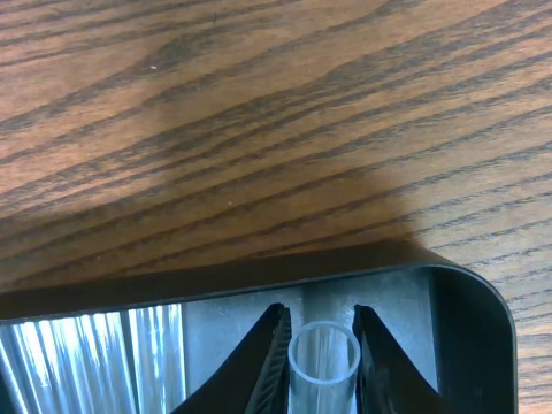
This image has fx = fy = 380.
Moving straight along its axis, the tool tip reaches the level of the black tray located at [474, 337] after 1.0 cm.
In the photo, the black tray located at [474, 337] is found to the right of the gripper.
